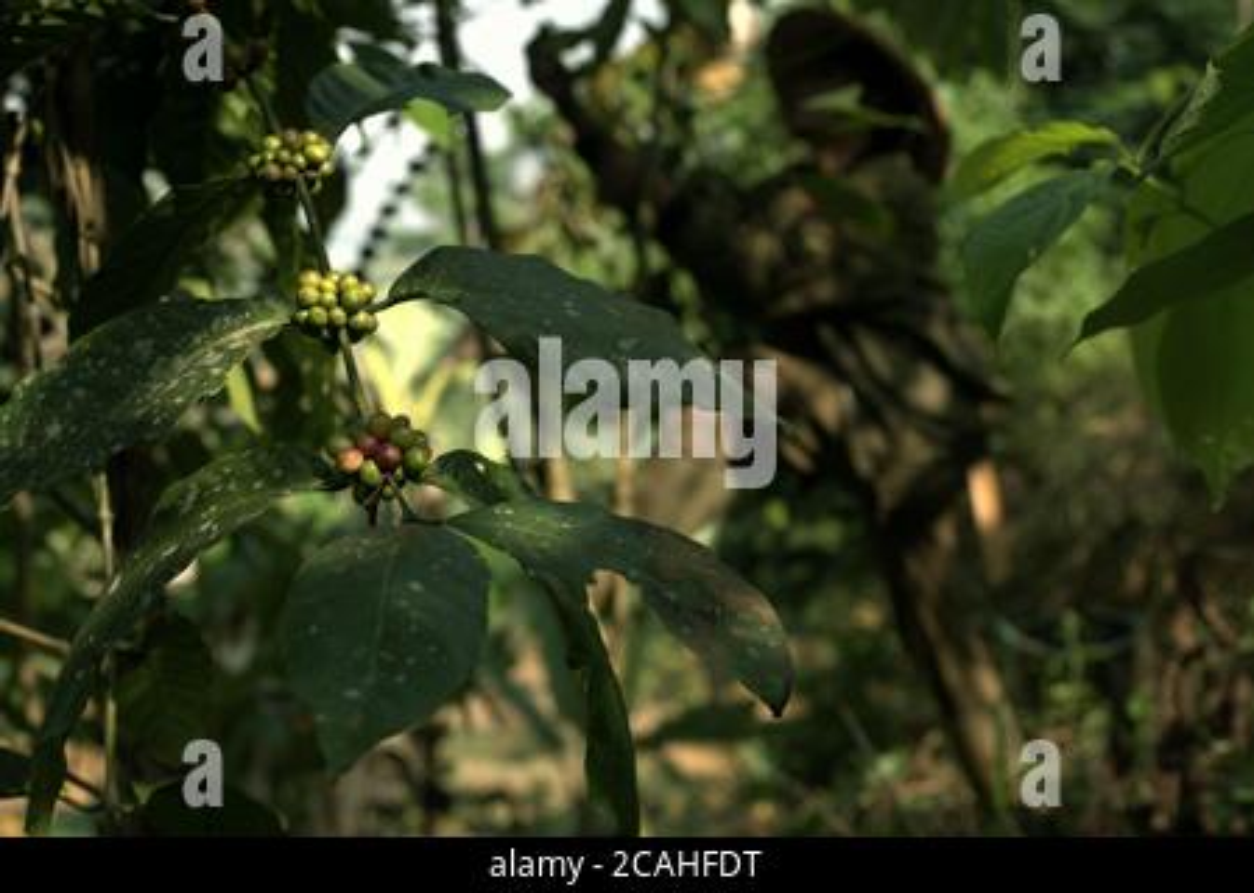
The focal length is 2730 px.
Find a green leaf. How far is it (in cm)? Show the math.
Location: (149, 576)
Endpoints: (26, 821), (263, 447)
Size in the image = sqrt((263 - 26)**2 + (821 - 447)**2) = 443 px
True size ~ 21.2 cm
Distance from the camera = focal length * true size / size in the image = 2730 * 21.2 / 443 = 130.6 cm
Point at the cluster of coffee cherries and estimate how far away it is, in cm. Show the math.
Location: (381, 459)
Endpoints: (344, 475), (425, 436)
Size in the image = sqrt((425 - 344)**2 + (475 - 436)**2) = 90 px
True size ~ 4.4 cm
Distance from the camera = focal length * true size / size in the image = 2730 * 4.4 / 90 = 133.5 cm
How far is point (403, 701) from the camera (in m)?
1.143
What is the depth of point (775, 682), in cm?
123.2
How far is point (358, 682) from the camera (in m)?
1.151
